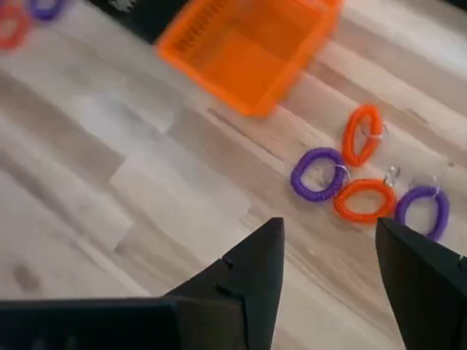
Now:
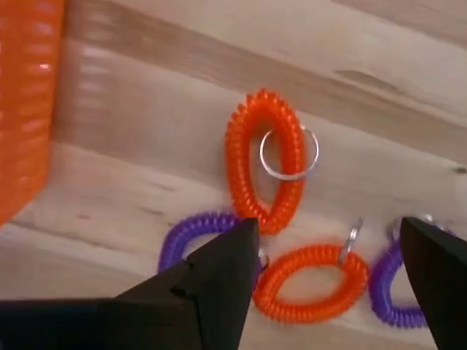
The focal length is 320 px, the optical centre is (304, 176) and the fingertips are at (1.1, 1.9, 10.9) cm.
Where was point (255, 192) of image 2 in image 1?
[352, 146]
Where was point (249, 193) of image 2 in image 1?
[351, 144]
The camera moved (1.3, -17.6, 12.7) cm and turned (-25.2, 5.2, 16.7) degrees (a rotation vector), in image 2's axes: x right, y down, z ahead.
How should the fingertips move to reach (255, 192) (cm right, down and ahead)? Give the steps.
In image 1: (352, 146)
Lens distortion: small
With the camera's turn undone = (352, 146) rotated by (25.2, -5.2, -16.7) degrees = (293, -21)
Parallax in y = -21 - 192 = -213 px
Pixels from centre = -21 - 176 = -197 px
Depth = (focal length × move down - pixels from centre × move ahead) / parallax = (320 × (-17.6) - (-197) × 12.7) / (-213) = (-5632 - (-2501.9)) / (-213) = -3130.1 / (-213) = 14.7 cm
Right of the camera = (x - centre x) × depth / focal length = (255 - 304) × 14.7 / 320 = -2.3 cm
Down from the camera = (y - centre y) × depth / focal length = (192 - 176) × 14.7 / 320 = 0.7 cm
Offset = (right, down, depth) - fingertips = (-2.3, 0.7, 14.7) - (1.1, 1.9, 10.9) = (-3.4, -1.2, 3.8) cm
Between the fingers? no
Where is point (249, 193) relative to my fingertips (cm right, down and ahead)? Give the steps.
In image 1: (351, 144)
Lens distortion: small
With the camera's turn undone = (351, 144) rotated by (25.2, -5.2, -16.7) degrees = (291, -23)
Parallax in y = -23 - 193 = -216 px
Pixels from centre = -23 - 176 = -199 px
Depth = (focal length × move down - pixels from centre × move ahead) / parallax = (320 × (-17.6) - (-199) × 12.7) / (-216) = (-5632 - (-2527.3)) / (-216) = -3104.7 / (-216) = 14.4 cm
Right of the camera = (x - centre x) × depth / focal length = (249 - 304) × 14.4 / 320 = -2.5 cm
Down from the camera = (y - centre y) × depth / focal length = (193 - 176) × 14.4 / 320 = 0.8 cm
Offset = (right, down, depth) - fingertips = (-2.5, 0.8, 14.4) - (1.1, 1.9, 10.9) = (-3.6, -1.1, 3.5) cm
Between the fingers? no
